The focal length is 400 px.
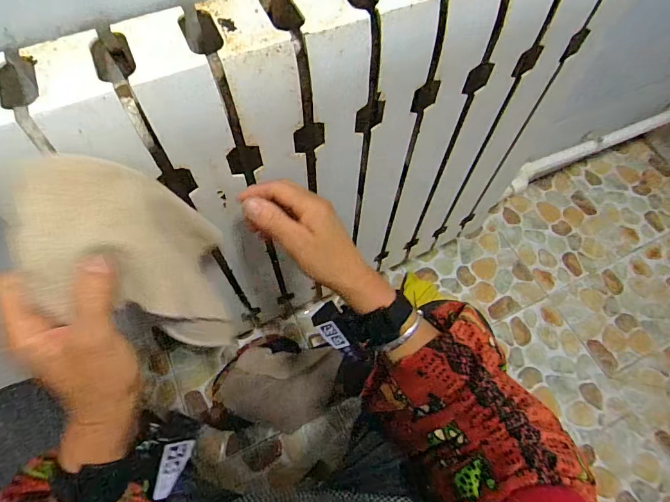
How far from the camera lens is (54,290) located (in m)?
0.257

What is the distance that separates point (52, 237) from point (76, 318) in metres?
0.055

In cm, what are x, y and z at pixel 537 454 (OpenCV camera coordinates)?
(17.1, 17.1, 33.4)

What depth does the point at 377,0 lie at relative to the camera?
33.9cm

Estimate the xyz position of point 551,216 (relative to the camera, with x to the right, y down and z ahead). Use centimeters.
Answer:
(58.7, -9.3, 107.9)

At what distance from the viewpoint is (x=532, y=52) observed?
1.482 ft

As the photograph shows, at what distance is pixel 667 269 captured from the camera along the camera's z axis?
3.427 feet

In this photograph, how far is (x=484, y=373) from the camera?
1.235 ft

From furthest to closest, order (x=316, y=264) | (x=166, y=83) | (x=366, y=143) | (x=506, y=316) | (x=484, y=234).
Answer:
1. (x=484, y=234)
2. (x=506, y=316)
3. (x=366, y=143)
4. (x=316, y=264)
5. (x=166, y=83)

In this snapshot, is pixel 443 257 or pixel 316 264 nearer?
pixel 316 264

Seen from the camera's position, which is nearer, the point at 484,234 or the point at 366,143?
the point at 366,143

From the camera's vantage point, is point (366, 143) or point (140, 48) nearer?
point (140, 48)

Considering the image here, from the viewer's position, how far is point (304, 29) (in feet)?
1.049

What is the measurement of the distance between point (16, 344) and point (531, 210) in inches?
44.53

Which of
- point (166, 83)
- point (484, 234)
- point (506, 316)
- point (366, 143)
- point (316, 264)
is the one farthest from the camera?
point (484, 234)

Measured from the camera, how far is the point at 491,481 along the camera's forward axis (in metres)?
0.331

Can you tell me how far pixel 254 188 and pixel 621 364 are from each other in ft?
3.291

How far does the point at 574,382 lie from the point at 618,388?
4.17 inches

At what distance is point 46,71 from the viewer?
0.294 meters

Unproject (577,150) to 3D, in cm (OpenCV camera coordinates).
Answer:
(60.8, -25.2, 99.6)

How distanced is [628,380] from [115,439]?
107.8 centimetres

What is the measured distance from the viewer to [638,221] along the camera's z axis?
3.592ft

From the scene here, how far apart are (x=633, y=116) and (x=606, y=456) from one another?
85.0cm
